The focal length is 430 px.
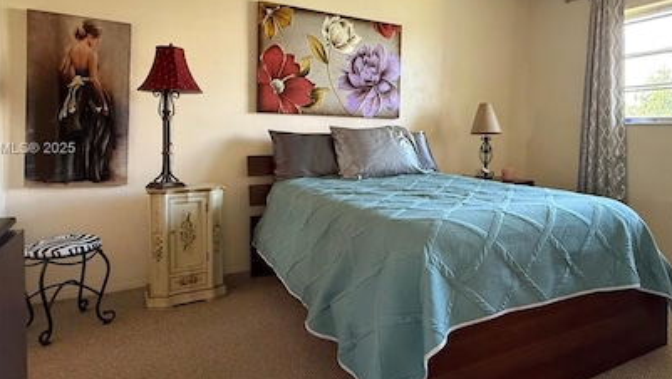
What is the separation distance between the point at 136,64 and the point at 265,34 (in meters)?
0.88

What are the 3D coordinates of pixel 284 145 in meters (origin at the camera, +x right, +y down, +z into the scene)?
(-0.35, -0.33, 3.15)

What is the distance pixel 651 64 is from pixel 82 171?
4.29 m

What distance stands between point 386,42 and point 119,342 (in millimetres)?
2770

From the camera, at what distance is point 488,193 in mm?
2206

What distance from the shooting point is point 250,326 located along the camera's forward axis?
247 centimetres

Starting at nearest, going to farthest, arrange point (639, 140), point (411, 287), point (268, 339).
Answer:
point (411, 287) → point (268, 339) → point (639, 140)

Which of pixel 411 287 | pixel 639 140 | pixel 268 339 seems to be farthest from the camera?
pixel 639 140

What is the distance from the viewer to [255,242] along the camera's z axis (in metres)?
3.16

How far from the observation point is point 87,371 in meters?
2.10

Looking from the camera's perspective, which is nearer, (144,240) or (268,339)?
(268,339)

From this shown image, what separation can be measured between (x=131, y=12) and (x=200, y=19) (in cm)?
41

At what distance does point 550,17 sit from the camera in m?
3.93

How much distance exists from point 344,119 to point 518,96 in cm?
204

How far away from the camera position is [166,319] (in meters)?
2.61

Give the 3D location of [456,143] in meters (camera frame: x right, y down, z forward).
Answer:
(1.19, -0.45, 4.05)

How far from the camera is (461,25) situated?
3940 millimetres

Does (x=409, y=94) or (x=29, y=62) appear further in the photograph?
(x=409, y=94)

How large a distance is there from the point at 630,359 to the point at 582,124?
2338 millimetres

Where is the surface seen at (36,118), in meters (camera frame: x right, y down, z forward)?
(-1.75, -0.45, 2.84)

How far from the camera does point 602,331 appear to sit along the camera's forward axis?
5.81ft

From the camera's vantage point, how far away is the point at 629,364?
6.09 ft

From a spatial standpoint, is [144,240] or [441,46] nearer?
[144,240]
